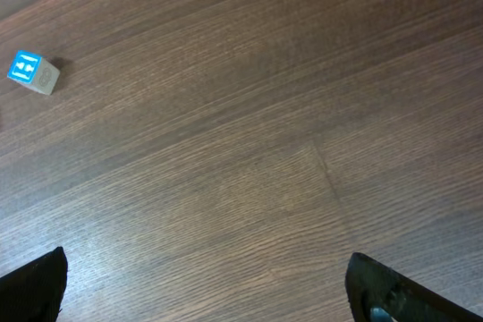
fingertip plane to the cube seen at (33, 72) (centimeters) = 22.3
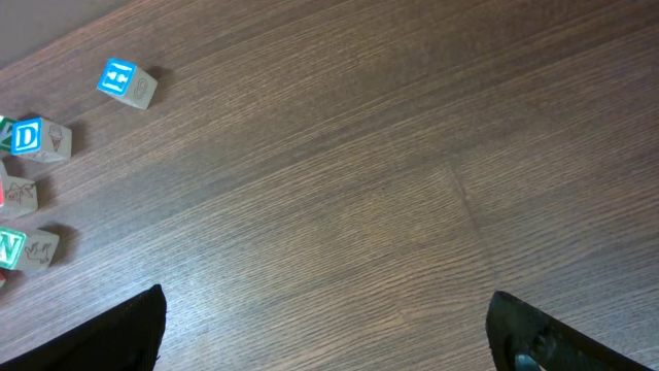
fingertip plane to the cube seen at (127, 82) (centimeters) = 22.3
